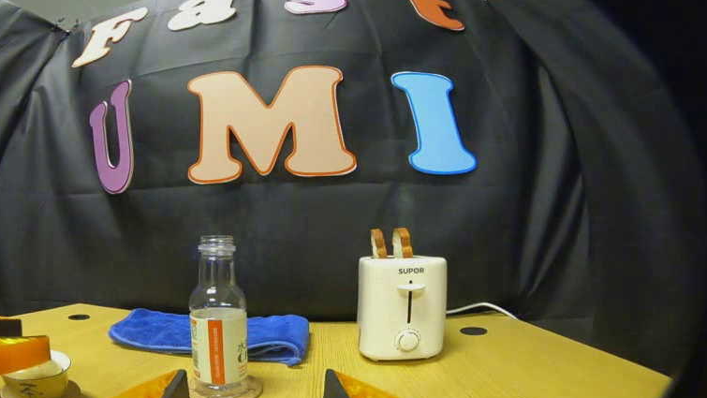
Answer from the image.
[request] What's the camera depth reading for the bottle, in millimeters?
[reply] About 232 millimetres from the camera.
